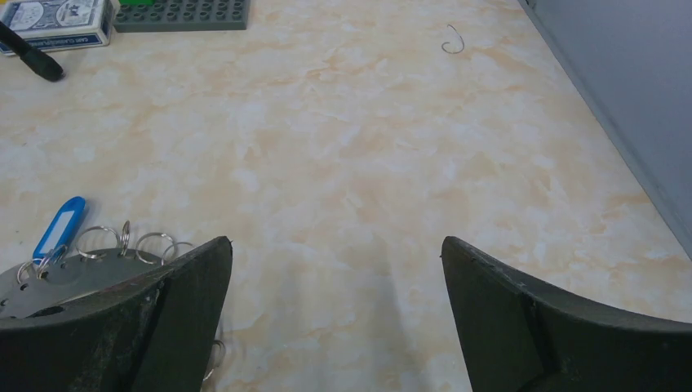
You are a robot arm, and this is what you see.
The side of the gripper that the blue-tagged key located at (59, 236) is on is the left.
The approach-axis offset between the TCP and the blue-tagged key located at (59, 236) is 0.045 m.
